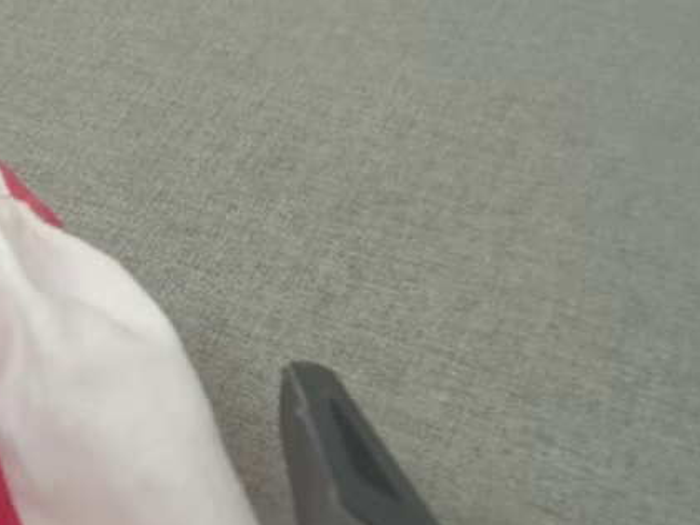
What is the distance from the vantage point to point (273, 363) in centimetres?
15.7

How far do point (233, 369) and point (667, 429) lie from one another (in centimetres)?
7.1

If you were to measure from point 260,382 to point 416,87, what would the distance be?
0.086 m

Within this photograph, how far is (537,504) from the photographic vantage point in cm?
14.5

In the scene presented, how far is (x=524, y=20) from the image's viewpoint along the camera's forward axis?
0.723ft

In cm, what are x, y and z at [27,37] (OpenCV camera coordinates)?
(-8.8, -6.4, 21.8)

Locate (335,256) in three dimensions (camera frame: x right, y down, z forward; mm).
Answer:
(-3, -1, 172)

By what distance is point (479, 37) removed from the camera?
21.6 centimetres

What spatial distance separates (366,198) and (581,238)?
4.1 centimetres

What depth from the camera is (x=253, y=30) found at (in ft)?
0.715

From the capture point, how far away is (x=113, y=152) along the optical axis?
0.620ft

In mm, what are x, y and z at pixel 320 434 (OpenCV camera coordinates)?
(-3, 19, 95)

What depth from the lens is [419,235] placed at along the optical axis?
6.93 inches

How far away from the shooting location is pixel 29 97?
0.662ft

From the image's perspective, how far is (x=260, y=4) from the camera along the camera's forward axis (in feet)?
0.738
